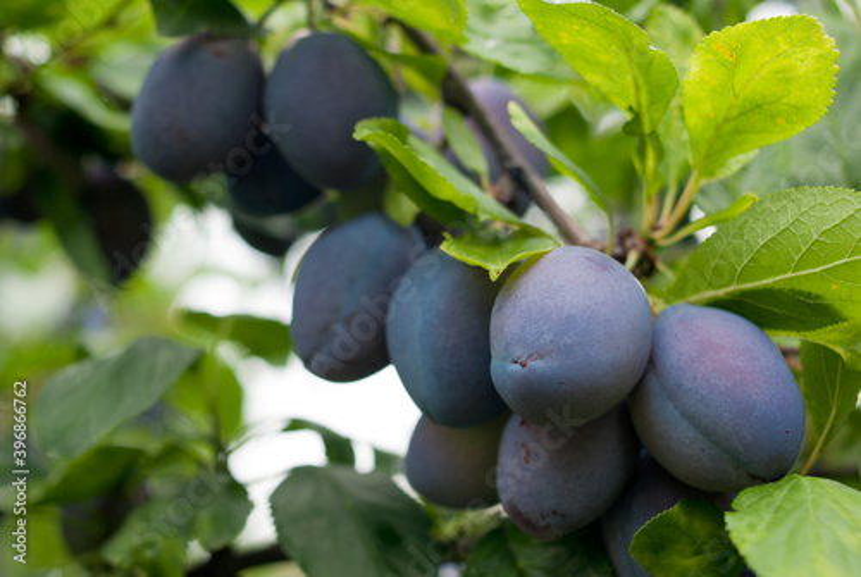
Input: Looking at the blue-green unripe plum at (717,402), how wide is it, in meters? Roughly is fine.
Output: Around 0.03 meters, I'd say.
Input: Which one's nearer, the blue-green unripe plum at (717,402) or the green leaf at (105,393)?
Output: Should be the blue-green unripe plum.
Input: Find the depth of the blurred leaf at (429,174). (in meters) Roughly is fine.
Output: That's 0.29 meters.
